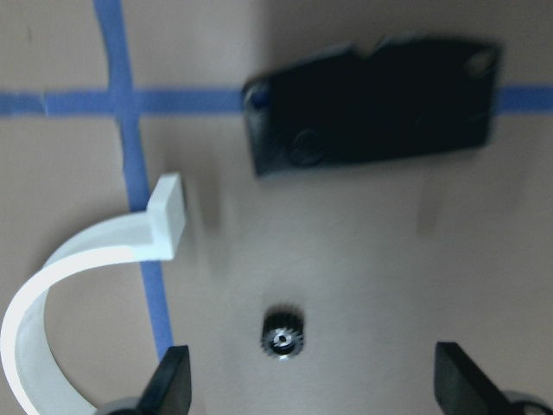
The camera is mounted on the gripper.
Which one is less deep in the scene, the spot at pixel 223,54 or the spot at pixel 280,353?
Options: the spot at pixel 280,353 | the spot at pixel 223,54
the spot at pixel 223,54
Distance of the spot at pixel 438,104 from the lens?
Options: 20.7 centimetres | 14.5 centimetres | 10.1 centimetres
14.5 centimetres
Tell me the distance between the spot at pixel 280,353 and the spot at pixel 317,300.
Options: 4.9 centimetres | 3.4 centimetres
3.4 centimetres
